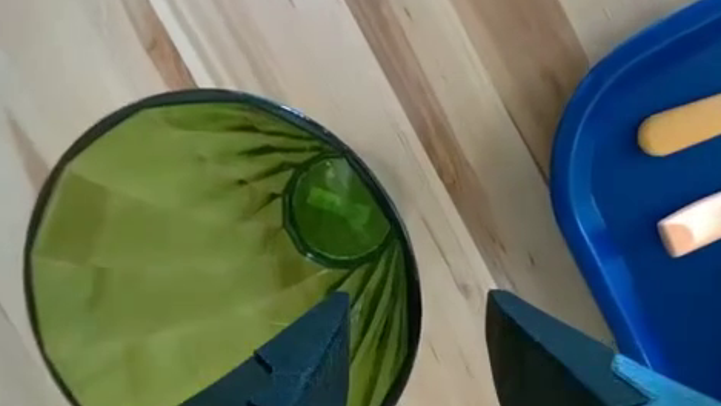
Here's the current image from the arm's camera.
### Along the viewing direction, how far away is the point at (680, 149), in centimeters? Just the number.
22.7

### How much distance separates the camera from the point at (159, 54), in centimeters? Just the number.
27.0

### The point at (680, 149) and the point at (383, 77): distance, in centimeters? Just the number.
14.4

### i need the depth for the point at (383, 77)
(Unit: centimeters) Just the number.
25.3

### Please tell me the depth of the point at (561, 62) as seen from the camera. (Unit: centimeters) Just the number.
23.8

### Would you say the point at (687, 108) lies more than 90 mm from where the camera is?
Yep.

